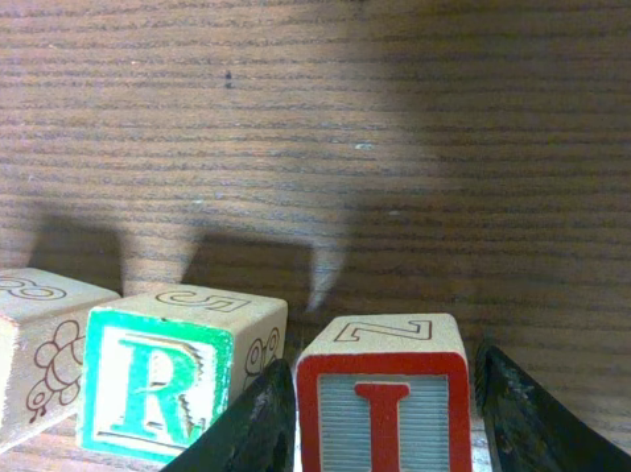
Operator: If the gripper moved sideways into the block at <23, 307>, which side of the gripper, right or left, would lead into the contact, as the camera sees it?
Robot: left
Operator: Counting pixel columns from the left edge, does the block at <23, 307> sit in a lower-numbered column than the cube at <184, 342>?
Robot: yes
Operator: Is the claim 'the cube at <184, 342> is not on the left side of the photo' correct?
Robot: no
